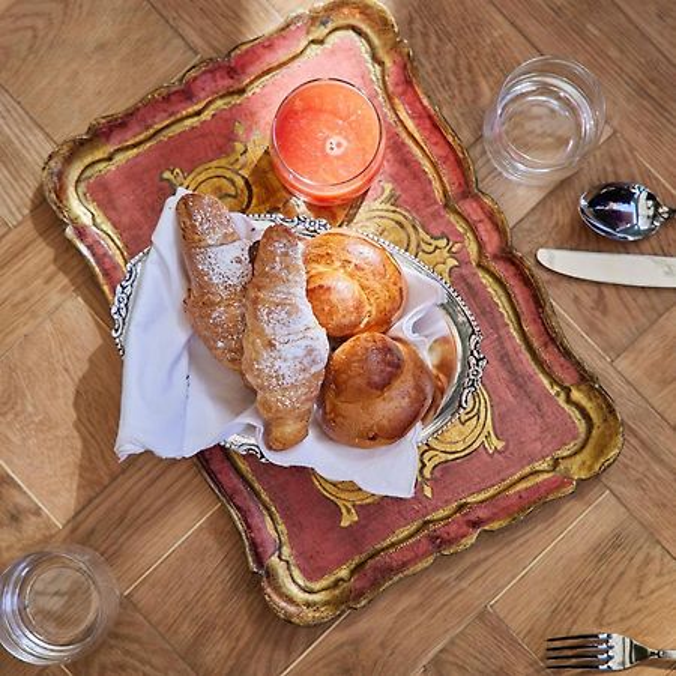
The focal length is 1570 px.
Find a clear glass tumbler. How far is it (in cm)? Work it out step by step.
Pixel: (544, 120)
Endpoints: (505, 175), (583, 66)
Size in pixels = sqrt((583 - 505)^2 + (175 - 66)^2) = 134 px
Actual size ≈ 9.4 cm
Distance = focal length * actual size / size in pixels = 1570 * 9.4 / 134 = 110.1 cm
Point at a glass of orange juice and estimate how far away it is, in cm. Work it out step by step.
Pixel: (326, 141)
Endpoints: (326, 80), (328, 203)
Size in pixels = sqrt((328 - 326)^2 + (203 - 80)^2) = 123 px
Actual size ≈ 8.2 cm
Distance = focal length * actual size / size in pixels = 1570 * 8.2 / 123 = 104.7 cm
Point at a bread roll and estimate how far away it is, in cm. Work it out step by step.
Pixel: (374, 391)
Endpoints: (331, 437), (413, 347)
Size in pixels = sqrt((413 - 331)^2 + (437 - 347)^2) = 122 px
Actual size ≈ 7.4 cm
Distance = focal length * actual size / size in pixels = 1570 * 7.4 / 122 = 95.2 cm
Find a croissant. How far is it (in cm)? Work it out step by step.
Pixel: (281, 340)
Endpoints: (275, 226), (287, 445)
Size in pixels = sqrt((287 - 275)^2 + (445 - 226)^2) = 219 px
Actual size ≈ 13.0 cm
Distance = focal length * actual size / size in pixels = 1570 * 13.0 / 219 = 93.2 cm
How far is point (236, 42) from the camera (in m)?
1.095
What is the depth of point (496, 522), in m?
1.070
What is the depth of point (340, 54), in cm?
108.5
